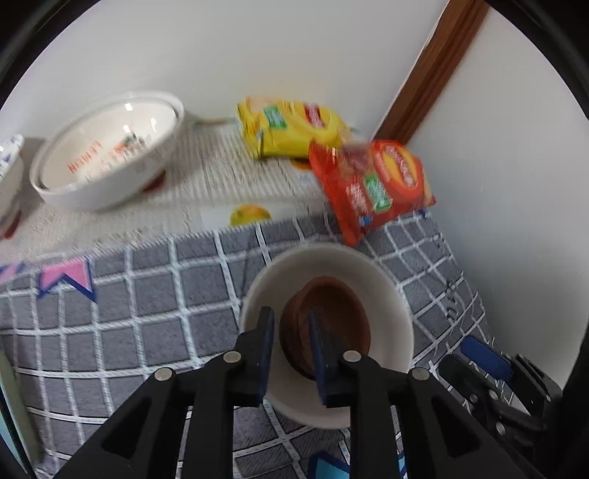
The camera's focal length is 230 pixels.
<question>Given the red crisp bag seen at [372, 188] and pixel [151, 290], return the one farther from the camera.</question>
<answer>the red crisp bag seen at [372, 188]</answer>
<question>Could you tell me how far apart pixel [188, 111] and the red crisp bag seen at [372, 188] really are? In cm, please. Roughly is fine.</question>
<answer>29cm</answer>
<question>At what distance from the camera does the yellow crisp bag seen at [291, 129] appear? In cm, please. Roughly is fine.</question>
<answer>25cm</answer>
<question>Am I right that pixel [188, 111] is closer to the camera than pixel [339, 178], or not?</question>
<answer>no</answer>
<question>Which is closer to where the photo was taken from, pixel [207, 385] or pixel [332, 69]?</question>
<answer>pixel [207, 385]</answer>
